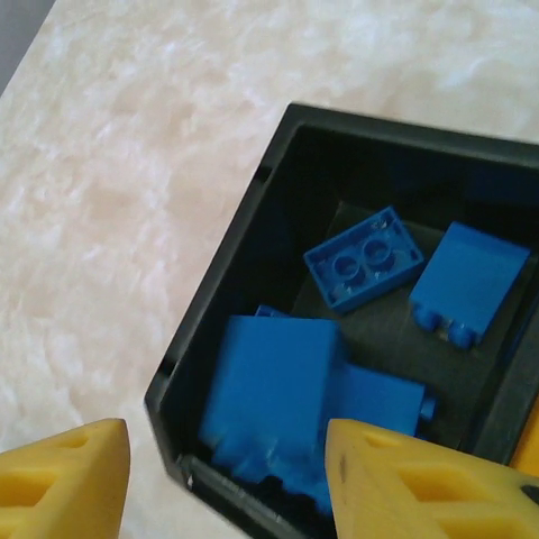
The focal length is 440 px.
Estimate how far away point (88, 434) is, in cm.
8.2
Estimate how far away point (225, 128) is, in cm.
30.5
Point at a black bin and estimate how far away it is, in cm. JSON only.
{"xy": [332, 167], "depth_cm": 20.8}
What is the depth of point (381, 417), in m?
0.179
